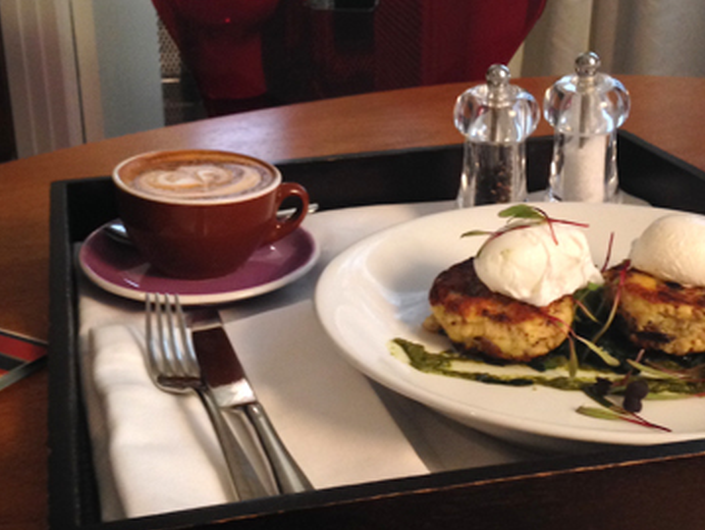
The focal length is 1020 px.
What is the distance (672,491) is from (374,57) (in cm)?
117

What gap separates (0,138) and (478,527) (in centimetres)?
199

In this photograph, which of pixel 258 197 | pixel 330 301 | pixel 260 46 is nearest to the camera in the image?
pixel 330 301

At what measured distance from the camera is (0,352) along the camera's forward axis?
60 cm

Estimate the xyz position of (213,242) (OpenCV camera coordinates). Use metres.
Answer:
(-0.09, -0.01, 0.66)

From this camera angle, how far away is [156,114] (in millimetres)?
3308

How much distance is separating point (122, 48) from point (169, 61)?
205 centimetres

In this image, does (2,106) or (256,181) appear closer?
(256,181)

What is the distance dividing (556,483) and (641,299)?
18 centimetres

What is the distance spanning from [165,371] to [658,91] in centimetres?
85

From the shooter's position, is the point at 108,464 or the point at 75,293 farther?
the point at 75,293

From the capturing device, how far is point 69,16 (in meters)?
2.13

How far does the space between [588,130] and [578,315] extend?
10.2 inches

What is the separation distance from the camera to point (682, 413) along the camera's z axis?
19.5 inches

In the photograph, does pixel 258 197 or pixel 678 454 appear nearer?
pixel 678 454

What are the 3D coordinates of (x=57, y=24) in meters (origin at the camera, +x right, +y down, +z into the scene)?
(-0.62, -0.50, 2.10)

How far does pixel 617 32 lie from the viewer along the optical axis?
2227 millimetres

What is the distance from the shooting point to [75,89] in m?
2.22

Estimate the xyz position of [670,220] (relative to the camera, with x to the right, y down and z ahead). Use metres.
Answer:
(0.17, -0.02, 0.55)

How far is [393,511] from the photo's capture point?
0.37 m

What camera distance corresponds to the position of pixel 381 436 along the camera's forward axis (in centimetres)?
49

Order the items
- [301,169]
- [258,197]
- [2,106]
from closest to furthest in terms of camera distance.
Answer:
[258,197]
[301,169]
[2,106]

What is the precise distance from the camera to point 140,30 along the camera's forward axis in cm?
315
